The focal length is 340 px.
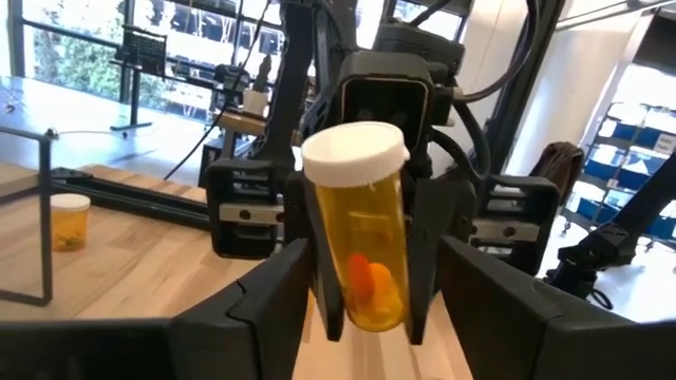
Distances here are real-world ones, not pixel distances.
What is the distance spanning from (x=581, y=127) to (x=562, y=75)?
1.947 feet

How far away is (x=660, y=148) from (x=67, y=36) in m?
6.498

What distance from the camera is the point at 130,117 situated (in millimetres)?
3880

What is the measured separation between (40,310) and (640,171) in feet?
15.547

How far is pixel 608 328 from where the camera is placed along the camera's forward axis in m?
0.045

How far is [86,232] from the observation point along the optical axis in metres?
0.465

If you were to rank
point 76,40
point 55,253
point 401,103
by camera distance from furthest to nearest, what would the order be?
point 76,40
point 55,253
point 401,103

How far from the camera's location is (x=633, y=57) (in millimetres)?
3650

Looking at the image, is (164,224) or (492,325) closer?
(492,325)

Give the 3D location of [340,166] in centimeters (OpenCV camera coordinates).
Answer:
(0.0, -0.7, 8.4)

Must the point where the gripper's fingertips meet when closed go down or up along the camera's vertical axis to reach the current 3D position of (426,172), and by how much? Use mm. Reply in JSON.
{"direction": "up", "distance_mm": 30}

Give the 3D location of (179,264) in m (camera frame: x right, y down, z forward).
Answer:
(-0.227, 0.100, 0.476)

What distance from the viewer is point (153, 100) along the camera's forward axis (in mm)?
3895

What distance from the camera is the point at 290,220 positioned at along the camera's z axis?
0.164 m

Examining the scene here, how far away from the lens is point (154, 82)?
3.825m

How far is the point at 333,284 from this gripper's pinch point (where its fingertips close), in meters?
0.018

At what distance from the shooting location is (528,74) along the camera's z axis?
0.513 m

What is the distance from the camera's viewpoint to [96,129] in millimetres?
3451

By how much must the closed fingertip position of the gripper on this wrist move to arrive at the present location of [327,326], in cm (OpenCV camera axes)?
(-1.4, 2.4, 0.1)

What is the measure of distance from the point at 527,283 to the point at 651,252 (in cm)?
479.2

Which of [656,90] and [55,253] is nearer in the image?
[55,253]

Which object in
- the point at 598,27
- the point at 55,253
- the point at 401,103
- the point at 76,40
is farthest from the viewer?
the point at 76,40

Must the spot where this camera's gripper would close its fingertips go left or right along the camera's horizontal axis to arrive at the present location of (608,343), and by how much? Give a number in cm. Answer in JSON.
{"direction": "right", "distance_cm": 2.5}

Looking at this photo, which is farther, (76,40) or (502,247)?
(76,40)

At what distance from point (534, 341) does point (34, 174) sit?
15.89 inches

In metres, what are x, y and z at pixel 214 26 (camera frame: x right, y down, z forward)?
(-1.408, -1.851, 3.778)

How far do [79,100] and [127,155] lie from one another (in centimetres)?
152.9
